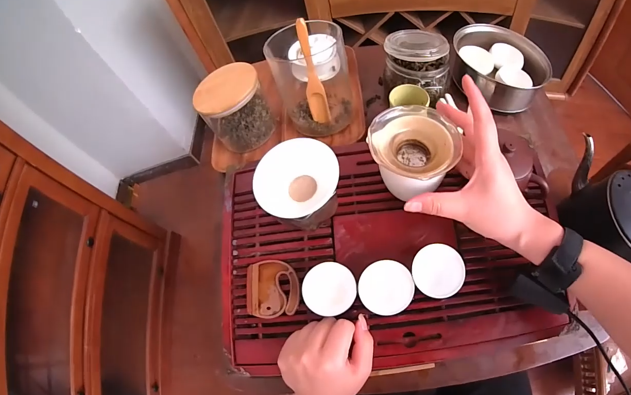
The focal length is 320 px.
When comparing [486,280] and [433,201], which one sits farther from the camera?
[486,280]

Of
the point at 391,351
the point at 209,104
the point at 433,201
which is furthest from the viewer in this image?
the point at 209,104

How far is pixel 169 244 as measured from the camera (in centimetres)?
118.1

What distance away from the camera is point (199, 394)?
1.000m

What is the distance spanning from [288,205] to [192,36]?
0.830m

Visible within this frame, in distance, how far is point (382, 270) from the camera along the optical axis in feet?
0.949

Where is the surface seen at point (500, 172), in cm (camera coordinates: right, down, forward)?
(15.7, -2.8, 24.1)

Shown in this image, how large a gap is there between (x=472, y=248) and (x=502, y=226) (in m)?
0.094

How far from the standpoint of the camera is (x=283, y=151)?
31.2 centimetres

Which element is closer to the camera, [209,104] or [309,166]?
[309,166]

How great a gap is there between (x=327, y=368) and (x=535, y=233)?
0.736 ft

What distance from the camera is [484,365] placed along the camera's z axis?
1.000 ft

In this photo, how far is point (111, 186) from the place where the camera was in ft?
4.304

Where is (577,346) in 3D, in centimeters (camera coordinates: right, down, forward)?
(35.4, 18.7, 28.3)

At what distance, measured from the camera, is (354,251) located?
354 millimetres

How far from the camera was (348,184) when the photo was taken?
0.392m

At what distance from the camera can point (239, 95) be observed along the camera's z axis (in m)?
0.403

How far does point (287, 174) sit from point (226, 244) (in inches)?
5.34

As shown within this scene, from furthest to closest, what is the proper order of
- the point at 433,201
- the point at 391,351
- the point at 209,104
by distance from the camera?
1. the point at 209,104
2. the point at 391,351
3. the point at 433,201

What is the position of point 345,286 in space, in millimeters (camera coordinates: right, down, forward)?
(32, 94, 328)

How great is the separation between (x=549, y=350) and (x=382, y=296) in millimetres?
256

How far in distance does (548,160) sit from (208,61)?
0.935 meters
